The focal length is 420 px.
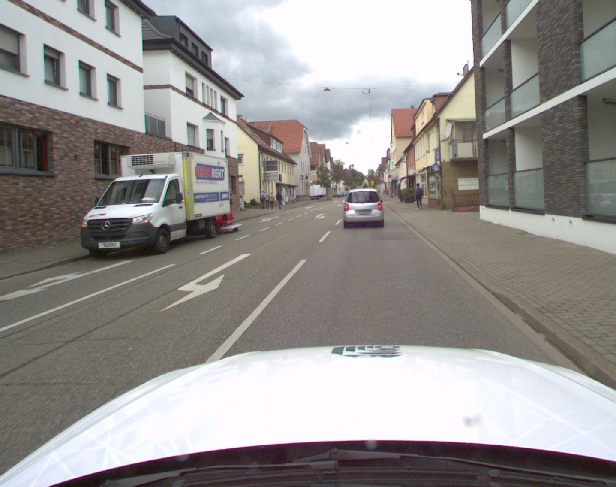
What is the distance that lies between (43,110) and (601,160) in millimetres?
15565

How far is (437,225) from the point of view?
52.0 ft

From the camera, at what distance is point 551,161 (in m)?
9.73

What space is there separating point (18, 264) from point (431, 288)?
1059 cm

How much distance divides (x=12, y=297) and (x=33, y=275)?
2.55m

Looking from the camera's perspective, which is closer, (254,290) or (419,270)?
(254,290)

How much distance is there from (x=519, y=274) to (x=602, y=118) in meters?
5.42

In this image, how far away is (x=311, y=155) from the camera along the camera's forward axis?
77458mm

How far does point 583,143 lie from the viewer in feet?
27.1

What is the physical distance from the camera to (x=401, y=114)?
68.5 m

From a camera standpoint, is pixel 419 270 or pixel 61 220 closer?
pixel 419 270

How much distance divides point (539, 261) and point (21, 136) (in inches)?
574

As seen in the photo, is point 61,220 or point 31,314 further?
point 61,220

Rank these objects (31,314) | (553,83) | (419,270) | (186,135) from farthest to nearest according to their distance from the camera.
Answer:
(186,135), (553,83), (419,270), (31,314)

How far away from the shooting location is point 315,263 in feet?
30.5

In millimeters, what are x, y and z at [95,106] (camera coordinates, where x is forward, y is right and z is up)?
(16276, -7856, 5143)

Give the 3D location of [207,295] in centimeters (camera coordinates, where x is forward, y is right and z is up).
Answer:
(688, -149, -76)

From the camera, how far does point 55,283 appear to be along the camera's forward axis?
30.8ft

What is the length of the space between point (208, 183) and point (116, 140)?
5427 mm

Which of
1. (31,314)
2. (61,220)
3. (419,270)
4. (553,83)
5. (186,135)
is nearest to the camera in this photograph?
(31,314)

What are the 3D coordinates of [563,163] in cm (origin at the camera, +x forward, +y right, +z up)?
(913, 615, 186)

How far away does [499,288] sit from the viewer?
19.6 feet

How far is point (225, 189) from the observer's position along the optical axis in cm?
1648
